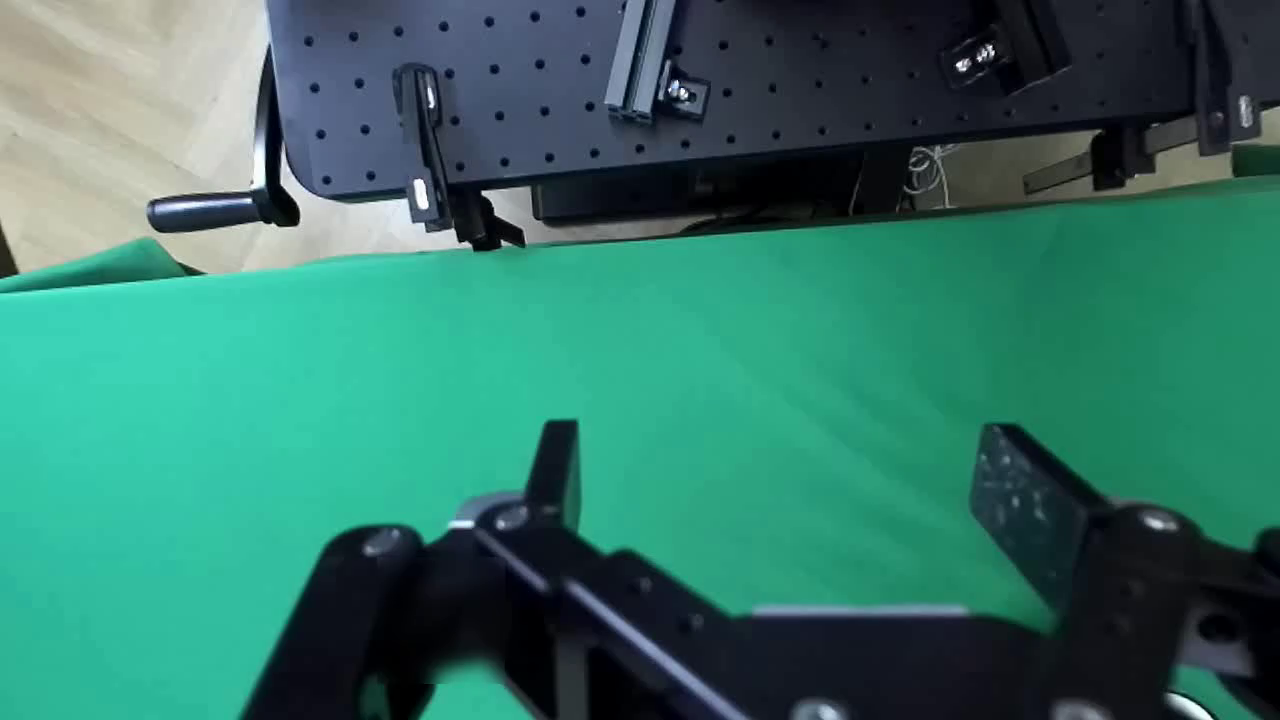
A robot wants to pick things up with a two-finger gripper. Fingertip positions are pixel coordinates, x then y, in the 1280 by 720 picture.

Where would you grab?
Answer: [[391, 152], [456, 144]]

